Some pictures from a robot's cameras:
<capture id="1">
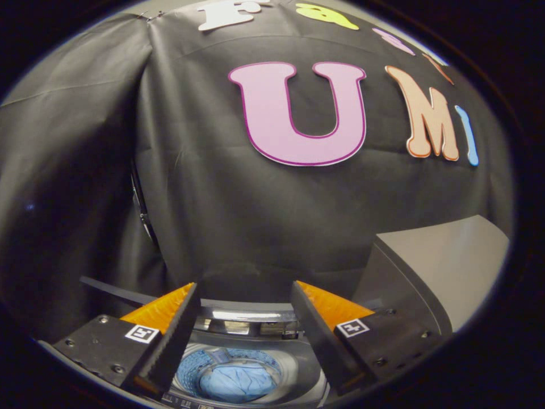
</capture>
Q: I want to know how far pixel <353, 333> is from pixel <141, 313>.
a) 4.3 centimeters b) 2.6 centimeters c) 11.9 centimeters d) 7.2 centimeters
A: c
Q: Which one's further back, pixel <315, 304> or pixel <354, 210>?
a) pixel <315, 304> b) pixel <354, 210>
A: b
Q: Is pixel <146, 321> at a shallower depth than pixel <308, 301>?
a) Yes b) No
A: a
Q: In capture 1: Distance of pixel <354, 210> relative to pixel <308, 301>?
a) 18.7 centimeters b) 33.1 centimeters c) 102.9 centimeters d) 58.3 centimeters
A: b
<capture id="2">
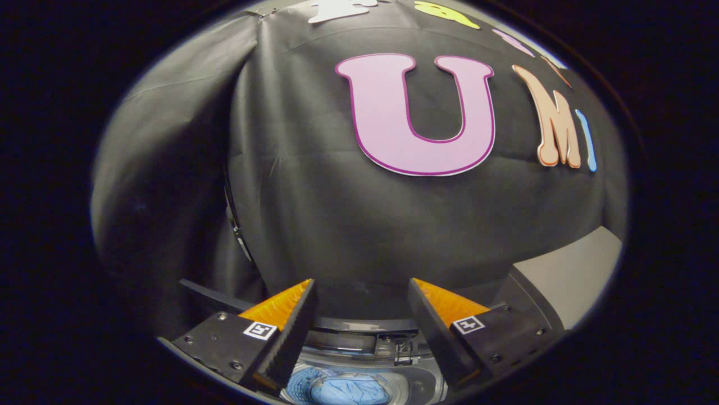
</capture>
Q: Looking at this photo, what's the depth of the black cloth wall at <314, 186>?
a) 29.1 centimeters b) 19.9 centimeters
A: a
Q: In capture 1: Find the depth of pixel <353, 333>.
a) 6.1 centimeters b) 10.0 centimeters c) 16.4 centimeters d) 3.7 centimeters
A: a
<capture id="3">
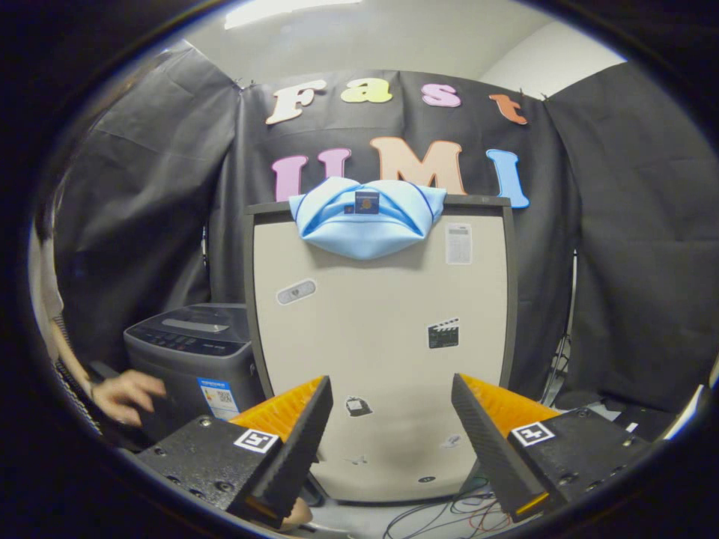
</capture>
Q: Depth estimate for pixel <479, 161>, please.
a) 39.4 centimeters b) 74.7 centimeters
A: b
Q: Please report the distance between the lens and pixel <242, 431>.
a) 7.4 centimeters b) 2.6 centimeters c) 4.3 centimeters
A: a
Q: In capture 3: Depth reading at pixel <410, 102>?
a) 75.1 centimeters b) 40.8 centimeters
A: a
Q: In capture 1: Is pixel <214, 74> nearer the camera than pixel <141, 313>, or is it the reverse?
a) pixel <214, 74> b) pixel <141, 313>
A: b
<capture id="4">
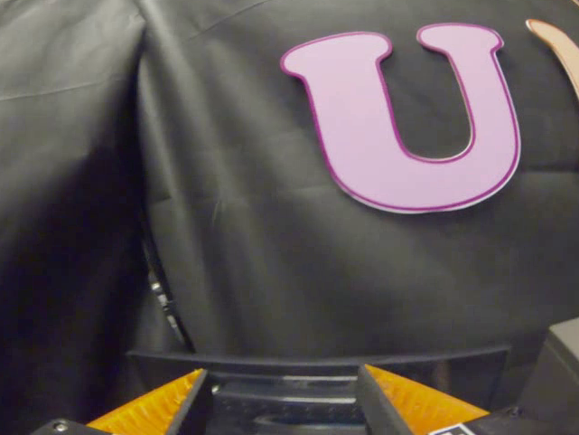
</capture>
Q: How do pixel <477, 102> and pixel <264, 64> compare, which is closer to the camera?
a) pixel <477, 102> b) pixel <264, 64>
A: a
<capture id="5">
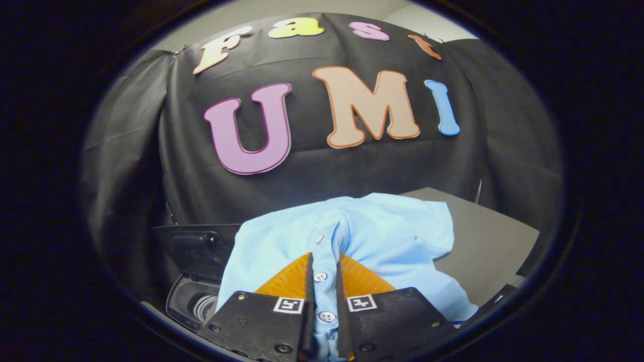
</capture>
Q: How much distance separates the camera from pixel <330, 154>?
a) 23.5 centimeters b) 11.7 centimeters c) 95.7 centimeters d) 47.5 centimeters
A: d
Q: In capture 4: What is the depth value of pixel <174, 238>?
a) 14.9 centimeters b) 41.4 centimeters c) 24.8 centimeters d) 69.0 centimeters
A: b
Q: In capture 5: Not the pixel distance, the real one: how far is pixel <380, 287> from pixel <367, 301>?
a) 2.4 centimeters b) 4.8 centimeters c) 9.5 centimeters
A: a
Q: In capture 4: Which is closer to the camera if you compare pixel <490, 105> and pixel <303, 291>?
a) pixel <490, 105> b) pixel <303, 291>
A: a
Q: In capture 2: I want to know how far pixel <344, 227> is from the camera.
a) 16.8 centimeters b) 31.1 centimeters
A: b
